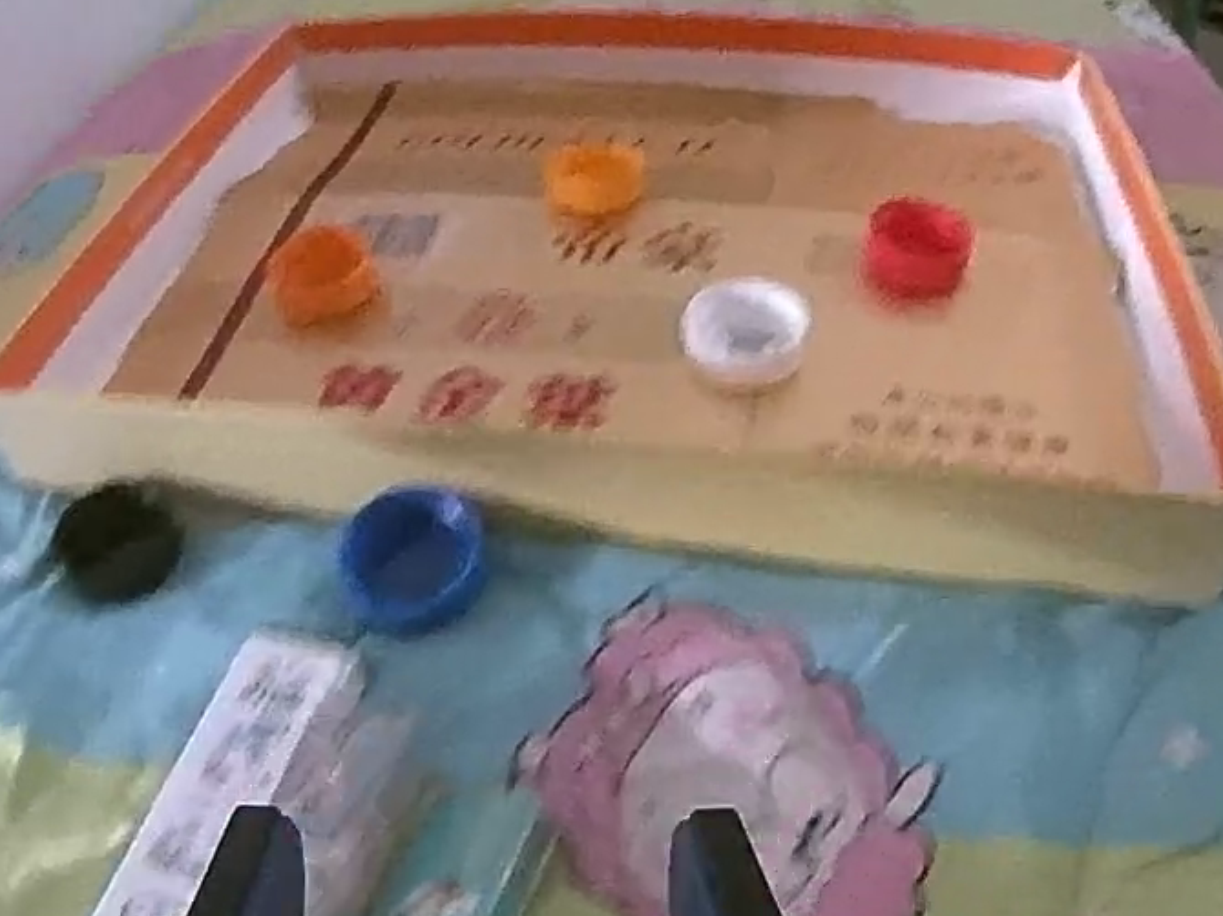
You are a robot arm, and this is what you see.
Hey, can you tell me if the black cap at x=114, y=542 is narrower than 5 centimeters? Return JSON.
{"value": true}
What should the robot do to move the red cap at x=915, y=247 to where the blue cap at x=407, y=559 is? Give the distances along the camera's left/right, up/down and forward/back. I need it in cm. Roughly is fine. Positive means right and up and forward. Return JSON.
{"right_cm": -14, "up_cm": -9, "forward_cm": -6}
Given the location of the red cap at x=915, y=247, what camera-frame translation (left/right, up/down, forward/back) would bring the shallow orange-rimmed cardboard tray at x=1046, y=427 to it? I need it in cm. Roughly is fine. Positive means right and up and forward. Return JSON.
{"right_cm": -2, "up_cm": 6, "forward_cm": 5}
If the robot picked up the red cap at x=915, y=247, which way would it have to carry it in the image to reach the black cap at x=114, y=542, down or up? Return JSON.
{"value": "down"}
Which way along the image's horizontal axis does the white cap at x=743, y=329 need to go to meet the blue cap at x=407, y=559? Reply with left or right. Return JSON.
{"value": "left"}
